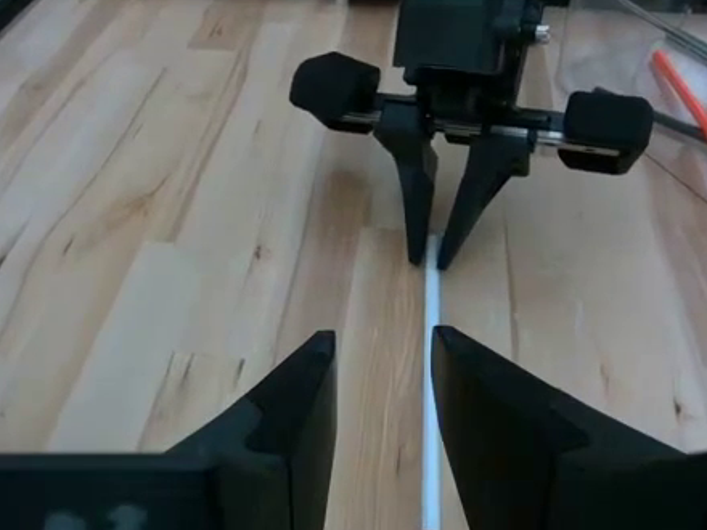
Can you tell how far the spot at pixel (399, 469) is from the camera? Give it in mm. 238 mm
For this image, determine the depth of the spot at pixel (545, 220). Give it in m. 0.330 m
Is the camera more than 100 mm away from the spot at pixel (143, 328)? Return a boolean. true
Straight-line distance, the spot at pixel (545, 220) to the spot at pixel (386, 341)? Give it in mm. 134 mm
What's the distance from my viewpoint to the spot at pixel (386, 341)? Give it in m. 0.277 m
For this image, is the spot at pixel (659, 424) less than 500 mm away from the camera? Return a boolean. true
